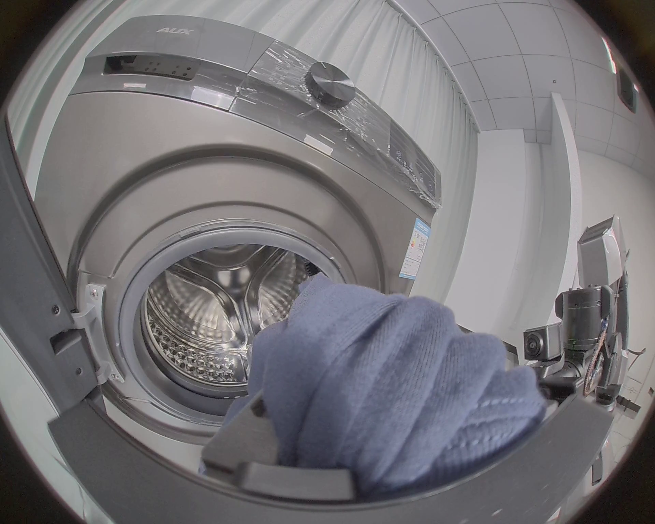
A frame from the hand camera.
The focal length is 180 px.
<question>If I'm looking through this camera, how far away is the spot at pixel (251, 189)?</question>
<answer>About 15.7 cm</answer>
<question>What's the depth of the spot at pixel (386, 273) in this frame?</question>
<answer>About 28.1 cm</answer>
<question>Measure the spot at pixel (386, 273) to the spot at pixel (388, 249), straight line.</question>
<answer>About 4.2 cm</answer>
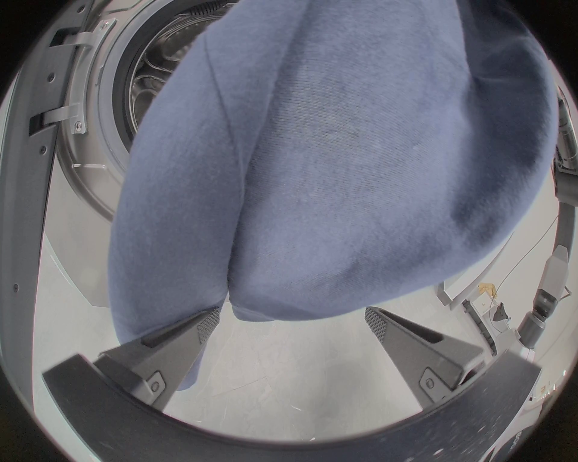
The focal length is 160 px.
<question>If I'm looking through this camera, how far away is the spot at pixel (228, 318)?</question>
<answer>About 36.9 cm</answer>
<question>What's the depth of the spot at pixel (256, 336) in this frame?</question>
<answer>About 35.9 cm</answer>
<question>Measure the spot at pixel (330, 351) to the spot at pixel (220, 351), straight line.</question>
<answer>About 32.0 cm</answer>
